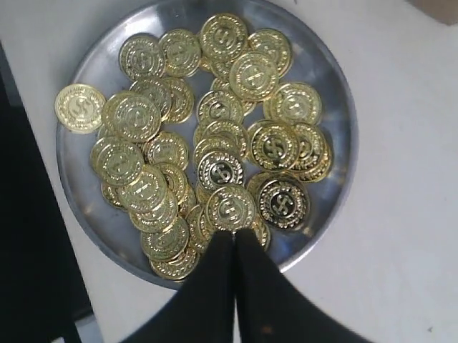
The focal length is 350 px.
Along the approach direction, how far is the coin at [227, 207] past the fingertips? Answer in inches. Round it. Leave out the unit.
4
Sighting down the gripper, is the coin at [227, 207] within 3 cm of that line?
No
